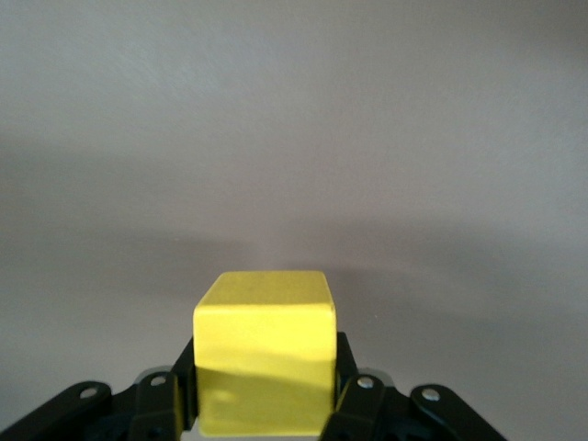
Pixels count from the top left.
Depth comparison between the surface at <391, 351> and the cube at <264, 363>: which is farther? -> The surface at <391, 351>.
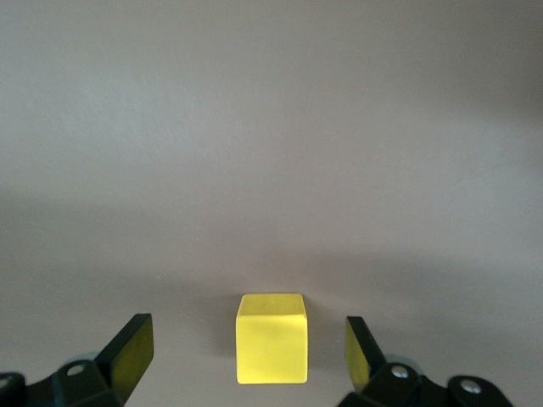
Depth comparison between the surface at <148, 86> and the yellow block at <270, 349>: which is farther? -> The surface at <148, 86>.
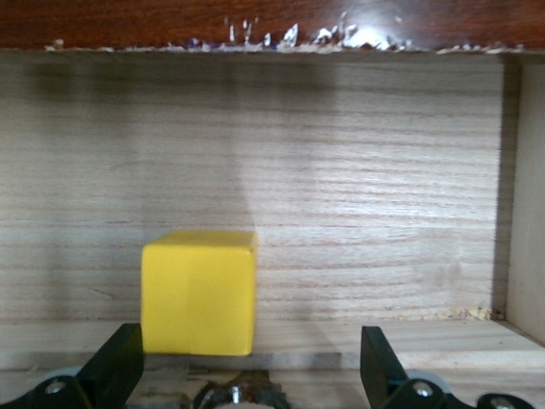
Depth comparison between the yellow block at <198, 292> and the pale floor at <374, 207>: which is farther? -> The pale floor.
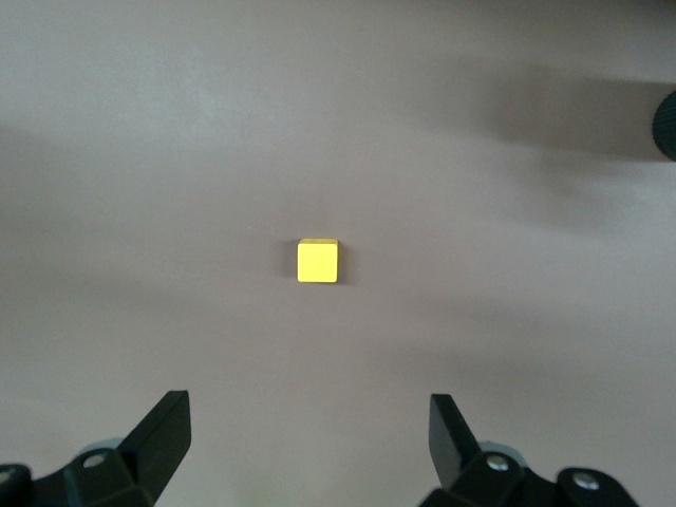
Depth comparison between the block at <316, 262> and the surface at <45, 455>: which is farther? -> The surface at <45, 455>.
